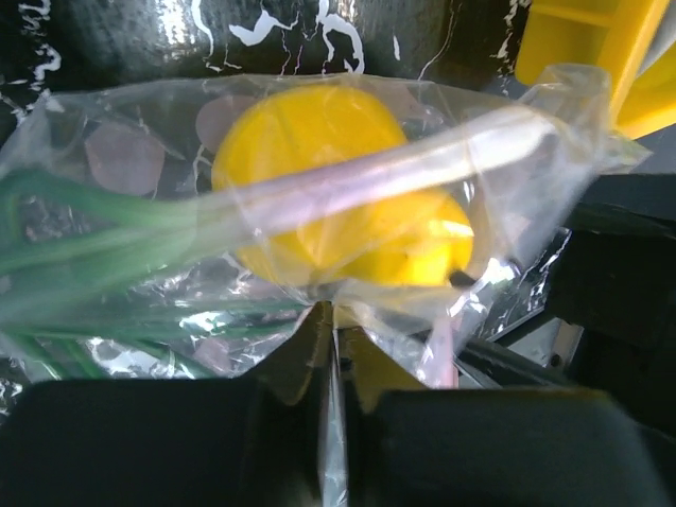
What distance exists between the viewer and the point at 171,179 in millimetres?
146

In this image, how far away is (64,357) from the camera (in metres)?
0.172

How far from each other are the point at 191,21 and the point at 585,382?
201mm

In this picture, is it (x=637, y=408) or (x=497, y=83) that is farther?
(x=497, y=83)

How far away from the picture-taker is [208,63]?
0.449ft

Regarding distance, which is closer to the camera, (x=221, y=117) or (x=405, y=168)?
(x=405, y=168)

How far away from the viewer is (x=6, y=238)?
0.140m

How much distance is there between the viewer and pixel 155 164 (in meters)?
0.143

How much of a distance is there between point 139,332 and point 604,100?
0.201 metres

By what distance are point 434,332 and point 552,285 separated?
7.6cm

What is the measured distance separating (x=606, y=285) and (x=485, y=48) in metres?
0.122

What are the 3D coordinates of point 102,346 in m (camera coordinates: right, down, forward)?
(-0.103, 0.041, 0.180)

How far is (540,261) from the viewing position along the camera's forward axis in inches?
14.76

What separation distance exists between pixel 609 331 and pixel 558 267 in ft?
0.123

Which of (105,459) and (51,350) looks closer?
(105,459)

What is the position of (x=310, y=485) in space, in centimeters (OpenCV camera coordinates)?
(-0.5, 3.8, 6.7)

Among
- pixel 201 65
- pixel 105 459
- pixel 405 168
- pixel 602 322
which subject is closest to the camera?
pixel 105 459

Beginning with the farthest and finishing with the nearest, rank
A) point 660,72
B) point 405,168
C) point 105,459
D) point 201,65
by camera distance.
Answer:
point 660,72
point 201,65
point 405,168
point 105,459

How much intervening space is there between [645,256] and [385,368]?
0.412 ft

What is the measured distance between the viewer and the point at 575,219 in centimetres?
15.7

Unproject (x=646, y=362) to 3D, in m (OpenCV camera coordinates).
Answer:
(0.108, 0.038, 0.142)

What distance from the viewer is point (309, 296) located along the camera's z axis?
0.441 feet

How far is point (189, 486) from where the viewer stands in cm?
2.9
